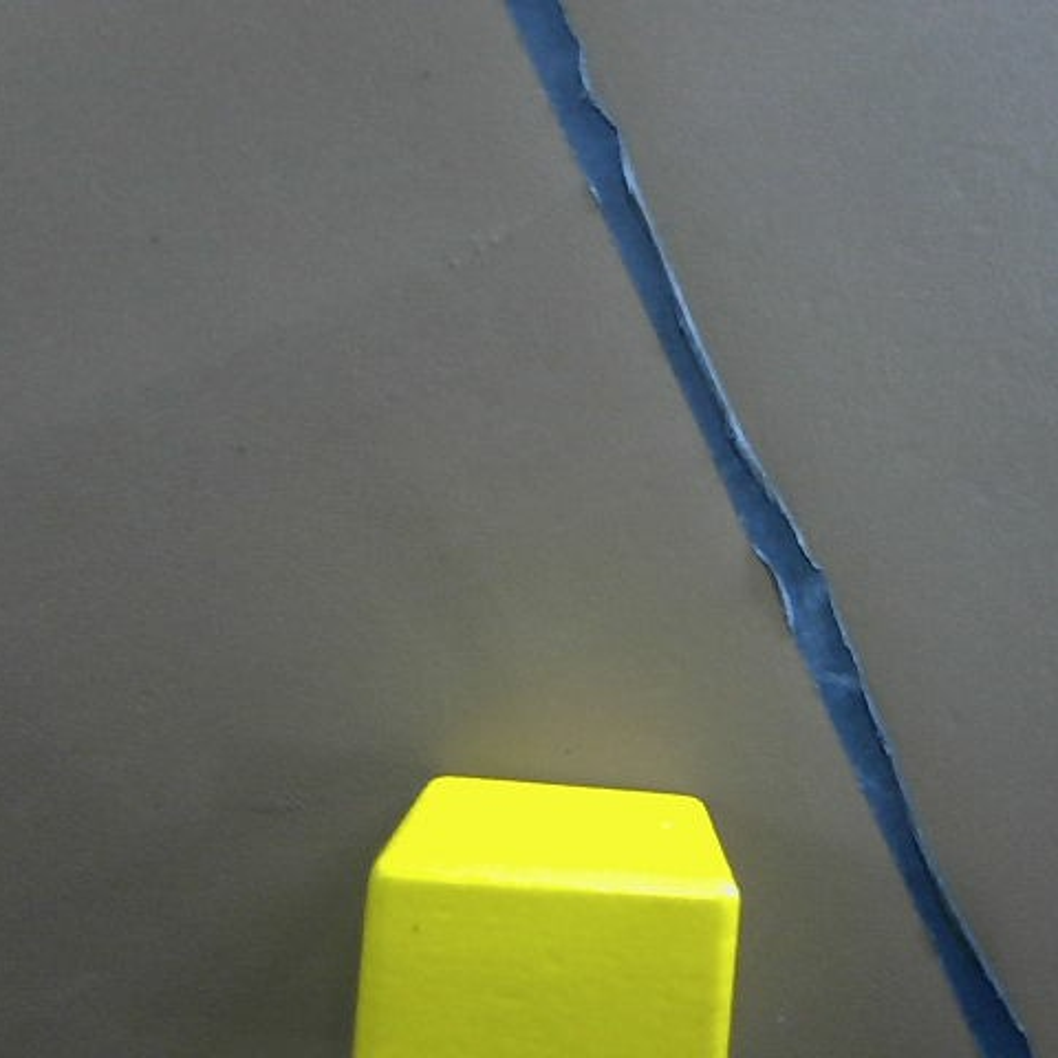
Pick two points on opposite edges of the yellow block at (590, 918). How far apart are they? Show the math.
True span ~ 4.9 cm
Endpoints: (366, 918), (737, 918)
Span in the image = 737 - 366 = 371 px
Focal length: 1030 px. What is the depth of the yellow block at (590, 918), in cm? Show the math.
Distance = focal length * true span / span in the image = 1030 * 4.9 / 371 = 13.6 cm
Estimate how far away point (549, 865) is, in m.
0.141
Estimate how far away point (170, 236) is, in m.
0.184
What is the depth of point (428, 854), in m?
0.140
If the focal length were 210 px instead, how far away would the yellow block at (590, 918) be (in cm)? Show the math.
Distance = focal length * true span / span in the image = 210 * 4.9 / 371 = 2.8 cm
